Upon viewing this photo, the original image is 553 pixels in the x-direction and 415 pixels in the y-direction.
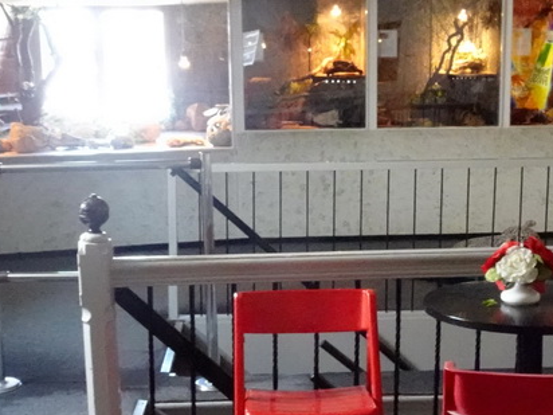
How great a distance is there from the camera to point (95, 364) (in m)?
3.10

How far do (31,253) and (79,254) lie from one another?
453cm

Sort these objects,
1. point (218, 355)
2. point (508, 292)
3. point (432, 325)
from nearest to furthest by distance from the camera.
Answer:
point (508, 292) → point (218, 355) → point (432, 325)

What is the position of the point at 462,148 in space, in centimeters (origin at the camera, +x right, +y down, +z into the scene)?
(150, -48, 735)

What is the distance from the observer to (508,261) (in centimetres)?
289

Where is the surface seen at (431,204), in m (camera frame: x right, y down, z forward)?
(1.28, -0.02, 7.49)

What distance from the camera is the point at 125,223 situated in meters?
7.41

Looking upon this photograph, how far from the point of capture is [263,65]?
724 centimetres

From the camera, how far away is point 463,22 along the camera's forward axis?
23.8ft

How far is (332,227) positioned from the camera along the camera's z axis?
7.50 m

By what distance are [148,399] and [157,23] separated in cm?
391

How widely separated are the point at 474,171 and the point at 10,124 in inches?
150

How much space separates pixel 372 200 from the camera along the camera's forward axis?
7.54 metres

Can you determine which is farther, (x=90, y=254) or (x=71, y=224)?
(x=71, y=224)

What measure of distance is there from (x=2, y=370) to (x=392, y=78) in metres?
4.04

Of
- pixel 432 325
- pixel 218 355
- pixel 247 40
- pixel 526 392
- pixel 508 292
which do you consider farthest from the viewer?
pixel 247 40

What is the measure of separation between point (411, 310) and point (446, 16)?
2.66 meters

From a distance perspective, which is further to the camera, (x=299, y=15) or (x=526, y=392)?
(x=299, y=15)

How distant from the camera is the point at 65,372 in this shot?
15.3 feet

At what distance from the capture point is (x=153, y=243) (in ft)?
24.5

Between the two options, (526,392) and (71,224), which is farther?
(71,224)

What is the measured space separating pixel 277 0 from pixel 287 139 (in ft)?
3.55

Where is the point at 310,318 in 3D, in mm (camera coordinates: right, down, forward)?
(113, 363, 2970)
